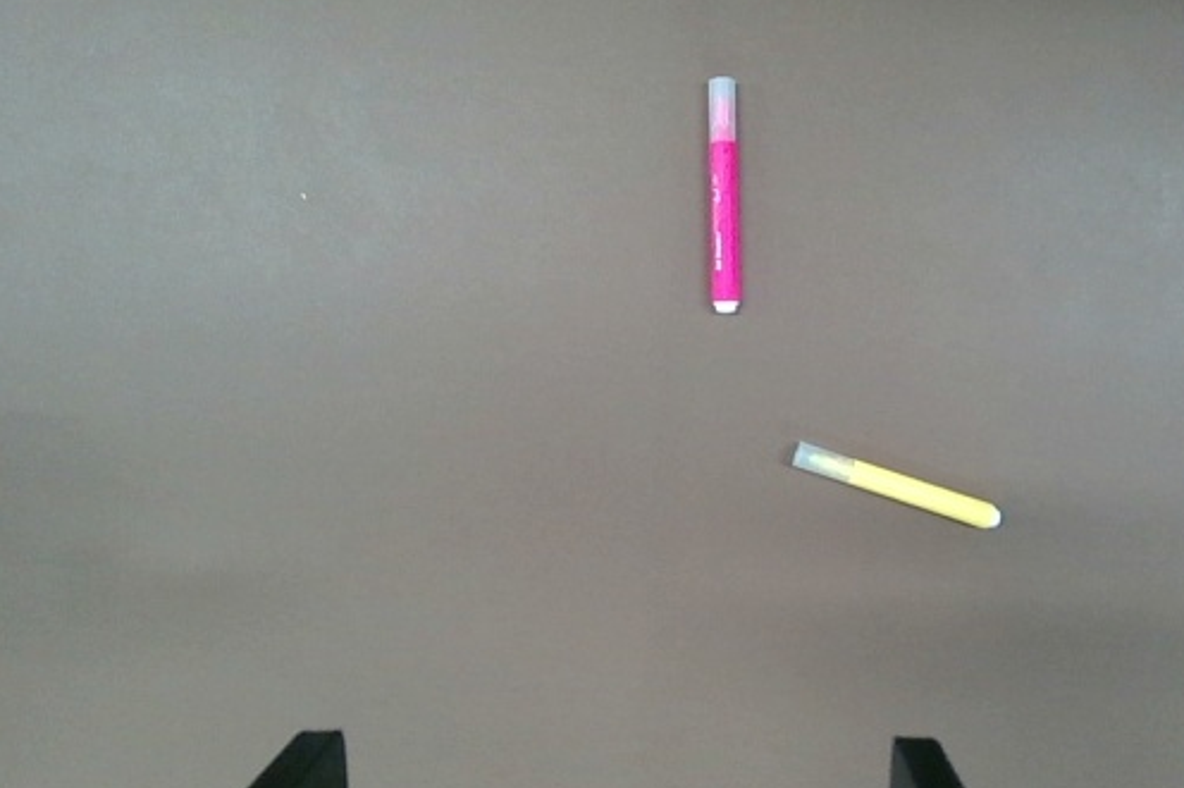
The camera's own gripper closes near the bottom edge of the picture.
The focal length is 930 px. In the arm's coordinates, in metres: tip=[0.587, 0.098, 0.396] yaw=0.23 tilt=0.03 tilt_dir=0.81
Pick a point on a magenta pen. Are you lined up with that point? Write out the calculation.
Magenta pen: at (724, 194)
Spot straight below the gripper: (652, 457)
Error right in the picture ≈ 0.044 m
Error up in the picture ≈ 0.153 m
Picture right, in the arm's axes = (cos(yaw), sin(yaw)) = (cos(0.23), sin(0.23)) = (0.974, 0.228)
Picture up, in the arm's axes = (-sin(yaw), cos(yaw)) = (-0.228, 0.974)
Move = error right × picture right + error up × picture up = 0.044 × (0.974, 0.228) + 0.153 × (-0.228, 0.974) = (0.008, 0.159) m
Target = tip + move = (0.587, 0.098) + (0.008, 0.159) = (0.595, 0.257) m
Length of the move = √(0.008² + 0.159²) = 0.159 m
Lined up (within 0.02 m)? 0.159 ≥ 0.02, so no
